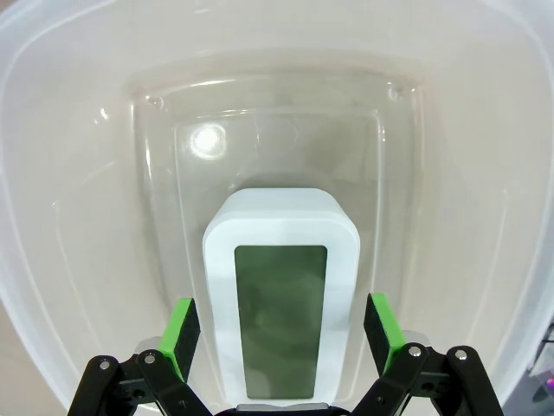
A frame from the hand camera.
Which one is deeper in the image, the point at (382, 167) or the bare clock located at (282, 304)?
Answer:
the point at (382, 167)
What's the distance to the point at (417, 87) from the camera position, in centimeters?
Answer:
~14.4 cm
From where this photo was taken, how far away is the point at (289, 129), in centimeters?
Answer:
~16.1 cm
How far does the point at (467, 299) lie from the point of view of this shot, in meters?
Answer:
~0.188 m
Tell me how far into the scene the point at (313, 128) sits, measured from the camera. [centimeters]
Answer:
~16.0 cm
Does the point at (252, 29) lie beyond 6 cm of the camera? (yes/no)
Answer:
yes
